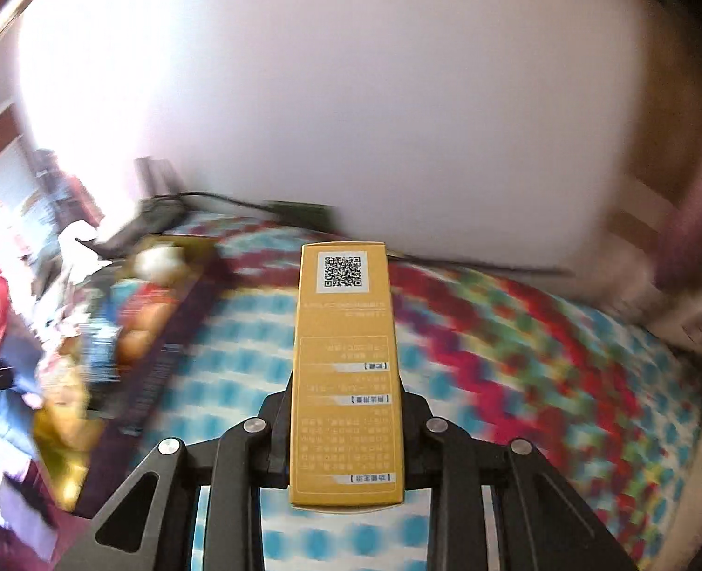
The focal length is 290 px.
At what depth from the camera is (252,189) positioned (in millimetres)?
322

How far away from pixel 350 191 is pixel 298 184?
0.060 meters

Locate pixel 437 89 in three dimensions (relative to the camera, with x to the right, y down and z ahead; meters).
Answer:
(0.064, -0.145, 0.170)

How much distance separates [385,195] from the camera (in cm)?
25.8

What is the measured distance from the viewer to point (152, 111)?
10.65 inches

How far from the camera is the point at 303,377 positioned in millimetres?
78

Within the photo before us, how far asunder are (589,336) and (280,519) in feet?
1.026

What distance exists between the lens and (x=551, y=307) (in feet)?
0.769

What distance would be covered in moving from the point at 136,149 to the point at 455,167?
0.479 m

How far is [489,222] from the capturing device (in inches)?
8.95

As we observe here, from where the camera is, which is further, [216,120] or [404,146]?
[216,120]

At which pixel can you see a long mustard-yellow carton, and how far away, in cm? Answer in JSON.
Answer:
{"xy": [345, 378], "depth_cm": 7.8}

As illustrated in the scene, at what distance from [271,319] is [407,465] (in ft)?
0.772

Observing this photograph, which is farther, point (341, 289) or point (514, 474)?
point (341, 289)

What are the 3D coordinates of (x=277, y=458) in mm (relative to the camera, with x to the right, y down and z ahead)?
(-20, 47, 67)

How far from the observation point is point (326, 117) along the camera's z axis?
0.221 meters

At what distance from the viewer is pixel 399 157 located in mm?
225

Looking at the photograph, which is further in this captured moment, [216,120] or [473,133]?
[216,120]
